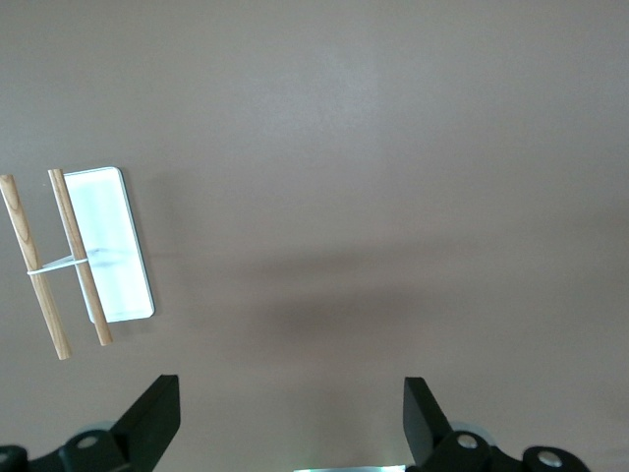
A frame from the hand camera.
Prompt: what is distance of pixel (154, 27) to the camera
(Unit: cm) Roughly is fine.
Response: The depth is 52 centimeters.

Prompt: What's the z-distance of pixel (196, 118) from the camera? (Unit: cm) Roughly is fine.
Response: Maybe 55 centimeters.

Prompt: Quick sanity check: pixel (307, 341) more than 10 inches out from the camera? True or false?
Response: true

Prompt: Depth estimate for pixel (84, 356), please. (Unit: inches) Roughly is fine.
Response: Maybe 25 inches.

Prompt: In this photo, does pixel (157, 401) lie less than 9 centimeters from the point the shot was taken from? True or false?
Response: false

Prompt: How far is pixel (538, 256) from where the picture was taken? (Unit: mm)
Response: Roughly 573 millimeters from the viewpoint.

